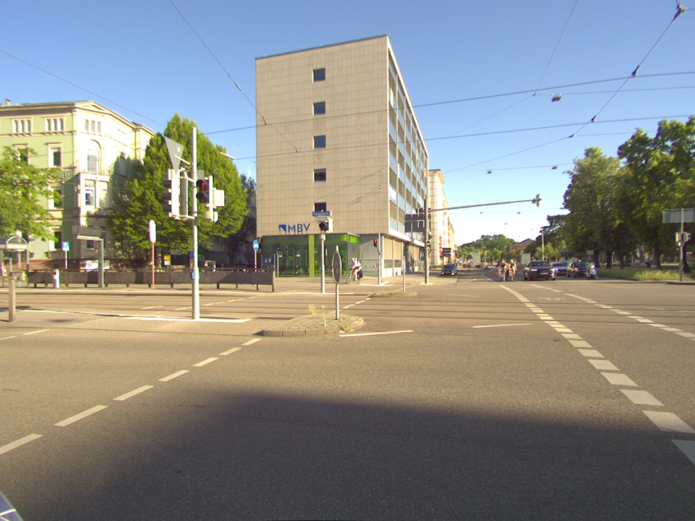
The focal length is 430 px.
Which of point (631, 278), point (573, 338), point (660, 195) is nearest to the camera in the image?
point (573, 338)

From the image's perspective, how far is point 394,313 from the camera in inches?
468

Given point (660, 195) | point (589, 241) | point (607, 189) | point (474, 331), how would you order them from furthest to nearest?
1. point (589, 241)
2. point (607, 189)
3. point (660, 195)
4. point (474, 331)

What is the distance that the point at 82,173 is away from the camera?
3966cm

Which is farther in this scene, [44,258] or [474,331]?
[44,258]

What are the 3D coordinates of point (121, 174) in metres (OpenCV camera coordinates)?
(-23.86, -8.82, 44.14)

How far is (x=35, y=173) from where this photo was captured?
3448 centimetres

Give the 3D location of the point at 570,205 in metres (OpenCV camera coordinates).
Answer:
(38.75, -9.37, 78.80)

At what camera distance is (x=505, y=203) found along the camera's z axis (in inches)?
1280

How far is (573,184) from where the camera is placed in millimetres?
74076

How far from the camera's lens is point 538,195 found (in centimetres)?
3237

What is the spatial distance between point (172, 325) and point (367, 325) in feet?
13.8

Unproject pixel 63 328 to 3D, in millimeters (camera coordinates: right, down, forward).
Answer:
(-6297, 1461, 9177)

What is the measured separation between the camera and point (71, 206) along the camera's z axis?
39.3 metres

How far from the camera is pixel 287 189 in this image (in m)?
44.4

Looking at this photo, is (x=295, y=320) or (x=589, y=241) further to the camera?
(x=589, y=241)

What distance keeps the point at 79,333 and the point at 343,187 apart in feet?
117

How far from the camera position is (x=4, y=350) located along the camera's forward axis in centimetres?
688

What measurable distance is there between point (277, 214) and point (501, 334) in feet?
126

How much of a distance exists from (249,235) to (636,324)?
71725 mm

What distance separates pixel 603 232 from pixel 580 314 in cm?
6607

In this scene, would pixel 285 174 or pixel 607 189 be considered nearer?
pixel 285 174

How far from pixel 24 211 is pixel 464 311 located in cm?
3687
